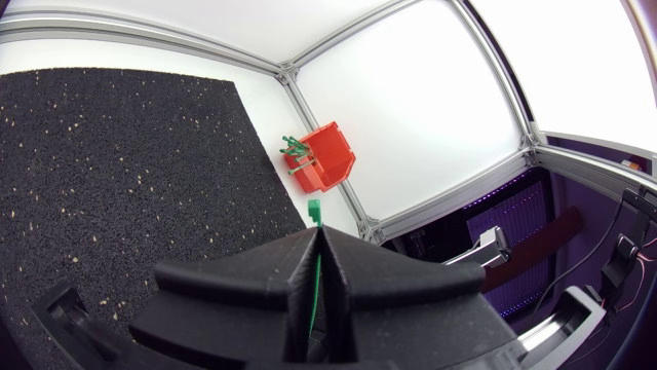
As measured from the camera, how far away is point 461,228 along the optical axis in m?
1.717

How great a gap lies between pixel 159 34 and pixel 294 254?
486mm

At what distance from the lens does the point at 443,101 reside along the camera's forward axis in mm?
718

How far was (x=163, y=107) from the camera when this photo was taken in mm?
309

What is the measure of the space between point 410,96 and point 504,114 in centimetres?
38.5

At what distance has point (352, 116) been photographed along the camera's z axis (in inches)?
32.99

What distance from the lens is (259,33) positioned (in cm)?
57.7

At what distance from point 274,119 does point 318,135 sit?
0.518 ft

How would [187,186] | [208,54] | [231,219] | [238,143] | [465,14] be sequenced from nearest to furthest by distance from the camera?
[187,186], [231,219], [238,143], [208,54], [465,14]

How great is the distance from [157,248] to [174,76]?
0.309 meters

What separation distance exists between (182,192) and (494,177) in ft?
3.013

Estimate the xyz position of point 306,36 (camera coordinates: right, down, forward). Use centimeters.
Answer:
(-4.4, -45.7, 72.2)

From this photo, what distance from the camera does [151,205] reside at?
0.768ft

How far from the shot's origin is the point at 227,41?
535 mm

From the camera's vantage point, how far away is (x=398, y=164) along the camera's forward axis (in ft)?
2.685

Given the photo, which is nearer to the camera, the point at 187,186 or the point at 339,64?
the point at 187,186

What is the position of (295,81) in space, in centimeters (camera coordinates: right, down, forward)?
(-9.3, -33.6, 86.5)

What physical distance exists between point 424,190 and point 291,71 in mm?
678

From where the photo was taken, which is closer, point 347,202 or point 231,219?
point 231,219

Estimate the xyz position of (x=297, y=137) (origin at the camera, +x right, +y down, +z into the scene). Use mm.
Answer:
(-71, -99, 750)

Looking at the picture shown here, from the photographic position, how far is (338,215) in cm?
75.6

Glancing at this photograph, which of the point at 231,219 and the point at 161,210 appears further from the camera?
the point at 231,219

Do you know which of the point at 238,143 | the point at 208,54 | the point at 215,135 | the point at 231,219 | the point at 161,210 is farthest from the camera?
the point at 208,54
